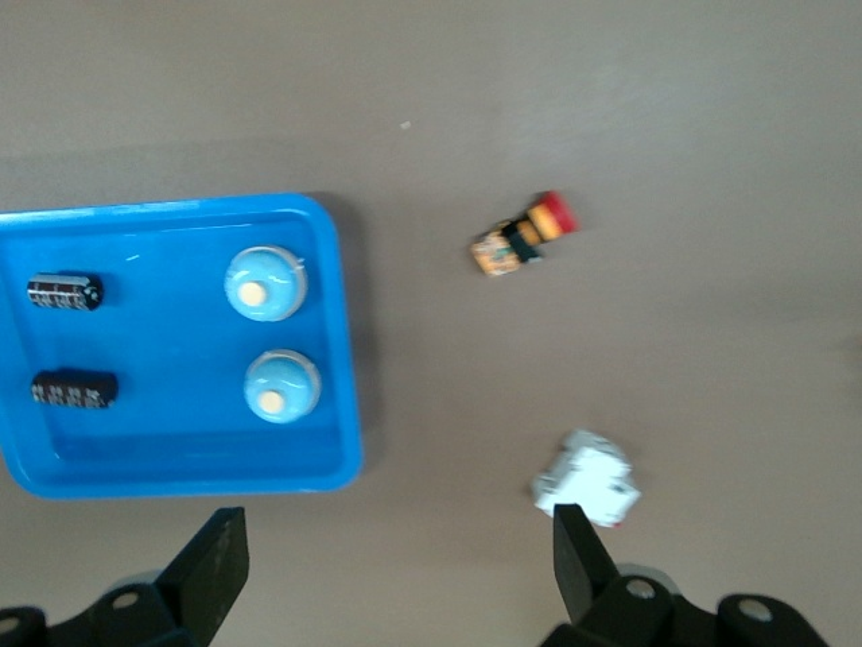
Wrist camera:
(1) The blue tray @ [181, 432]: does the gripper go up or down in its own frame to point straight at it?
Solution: down
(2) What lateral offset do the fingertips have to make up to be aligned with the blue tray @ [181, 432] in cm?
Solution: left: 23 cm
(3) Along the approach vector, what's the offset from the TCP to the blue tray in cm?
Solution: 33 cm
